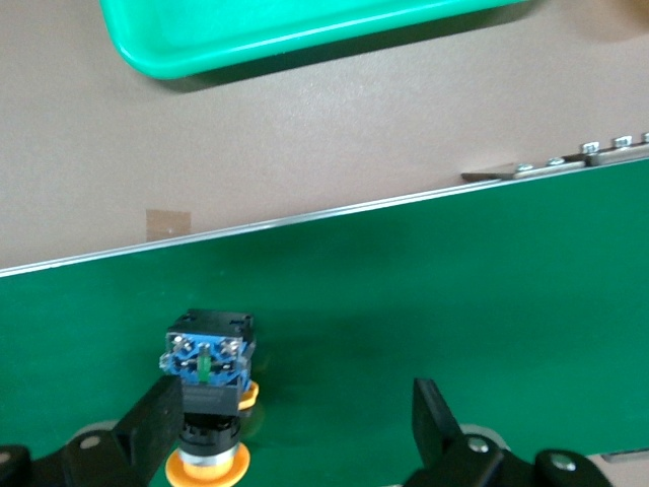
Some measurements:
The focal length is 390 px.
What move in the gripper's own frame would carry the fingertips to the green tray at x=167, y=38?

Left by 82 mm, up by 173 mm and forward by 87 mm.

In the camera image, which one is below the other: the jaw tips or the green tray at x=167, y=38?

The jaw tips.

